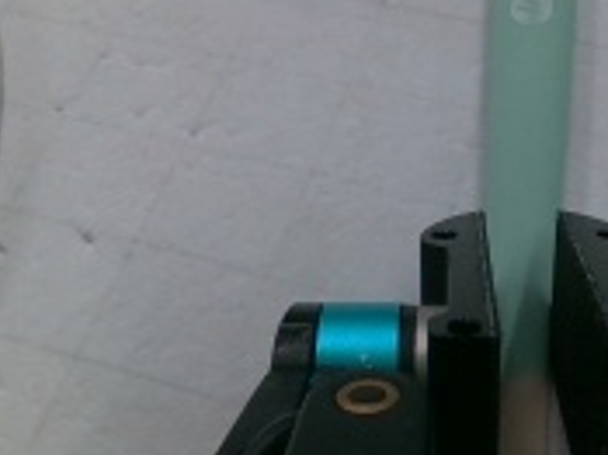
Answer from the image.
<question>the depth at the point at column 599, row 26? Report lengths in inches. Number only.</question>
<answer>5</answer>
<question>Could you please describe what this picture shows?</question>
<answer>A black gripper with a shiny blue part is next to a long, pale green strip, with a whitish, faintly lined surface behind them.</answer>
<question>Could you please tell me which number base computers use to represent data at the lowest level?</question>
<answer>Base two (binary)</answer>
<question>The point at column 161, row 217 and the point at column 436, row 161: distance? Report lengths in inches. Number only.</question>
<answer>2</answer>
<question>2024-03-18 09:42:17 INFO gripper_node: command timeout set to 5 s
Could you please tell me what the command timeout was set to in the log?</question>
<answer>The command timeout was set to 5 s.</answer>
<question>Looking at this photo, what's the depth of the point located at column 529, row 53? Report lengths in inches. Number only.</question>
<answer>4</answer>
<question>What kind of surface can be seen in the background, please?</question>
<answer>A whitish surface with faint lines</answer>
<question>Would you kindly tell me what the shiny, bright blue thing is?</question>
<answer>It looks like a metallic, cylindrical part of the gripper.</answer>
